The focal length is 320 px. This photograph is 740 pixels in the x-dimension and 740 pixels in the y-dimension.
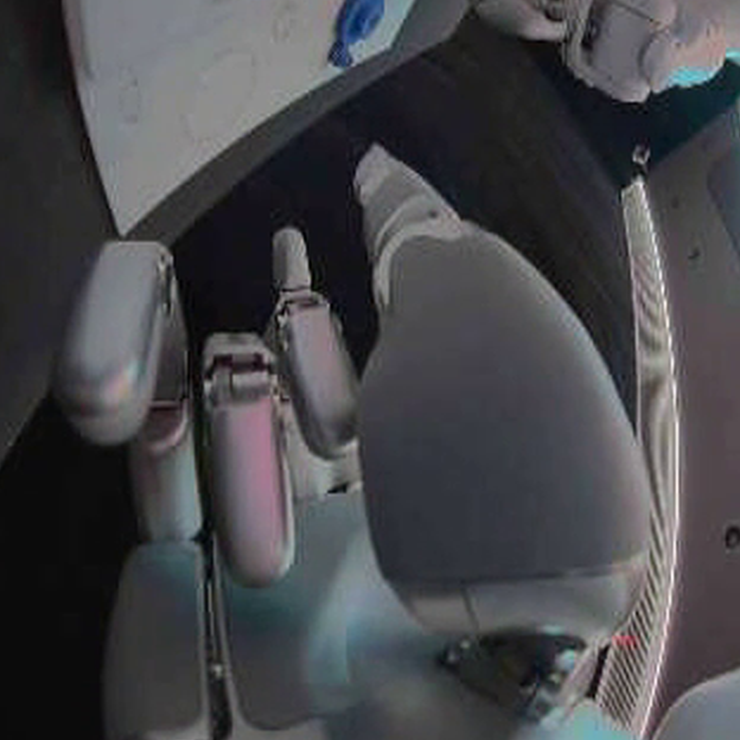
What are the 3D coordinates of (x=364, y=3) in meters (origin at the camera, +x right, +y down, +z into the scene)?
(-0.006, -0.244, 0.194)

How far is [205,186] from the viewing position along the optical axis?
0.243 meters

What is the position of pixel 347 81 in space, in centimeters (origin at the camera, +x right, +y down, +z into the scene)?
(-3.1, -29.7, 34.2)

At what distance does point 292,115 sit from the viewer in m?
0.294

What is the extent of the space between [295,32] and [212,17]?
10.2cm

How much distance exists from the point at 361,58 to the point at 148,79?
11.62 inches

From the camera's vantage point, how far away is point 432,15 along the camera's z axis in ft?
1.267

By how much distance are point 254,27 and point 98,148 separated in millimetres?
110

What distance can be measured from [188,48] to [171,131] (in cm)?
4.8

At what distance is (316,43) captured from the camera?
20.9cm

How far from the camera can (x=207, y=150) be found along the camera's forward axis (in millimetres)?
198

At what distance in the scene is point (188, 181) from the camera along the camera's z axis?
0.705 feet

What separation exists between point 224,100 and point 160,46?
9.1 cm

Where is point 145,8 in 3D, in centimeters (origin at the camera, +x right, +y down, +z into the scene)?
(-8.8, -10.4, 7.0)

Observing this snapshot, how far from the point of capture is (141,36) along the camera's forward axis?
0.078 metres

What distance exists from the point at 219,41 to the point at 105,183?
91mm

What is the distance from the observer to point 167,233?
23.6 cm

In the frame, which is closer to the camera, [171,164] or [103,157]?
[103,157]

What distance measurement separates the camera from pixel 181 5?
0.269ft
